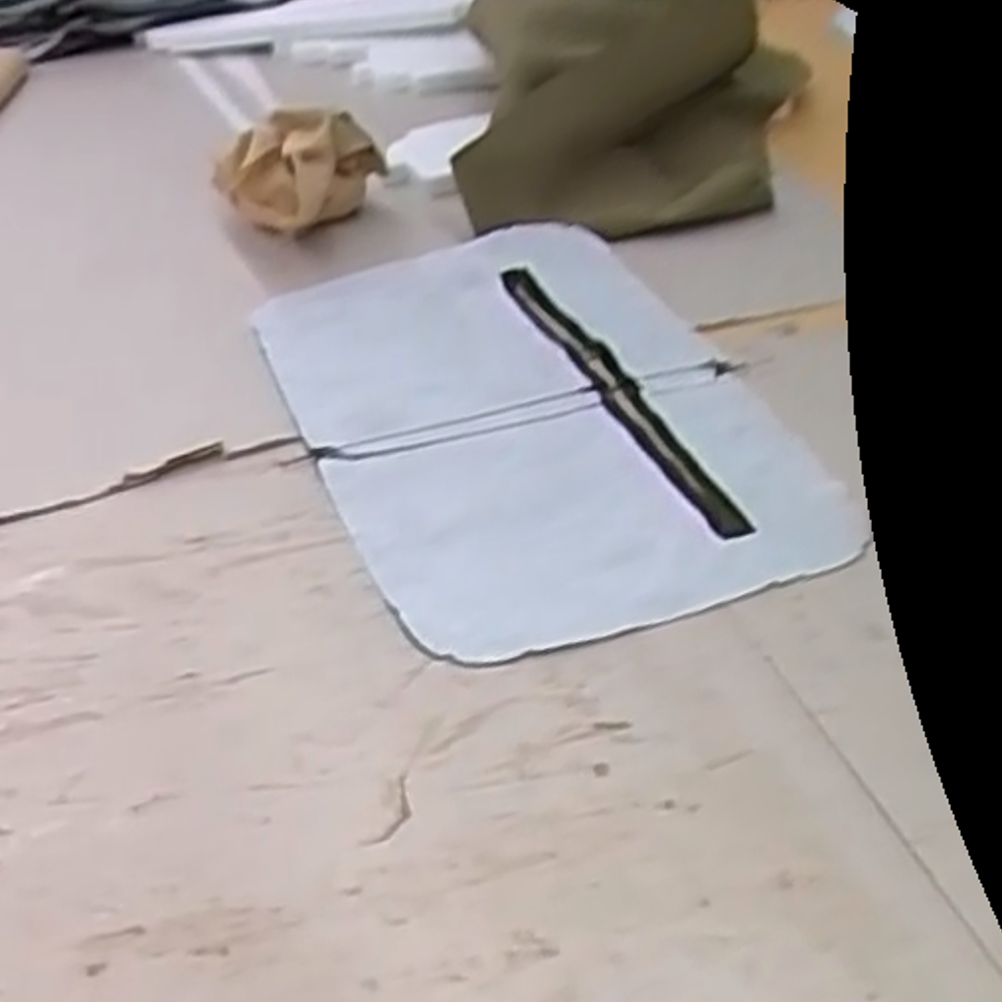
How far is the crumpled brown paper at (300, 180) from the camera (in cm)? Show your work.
Opposite edges: (213, 172), (387, 172)
Actual size ≈ 6.6 cm
Size in the image = 387 - 213 = 174 px
Focal length ≈ 1240 px
Depth = focal length * actual size / size in the image = 1240 * 6.6 / 174 = 47.0 cm
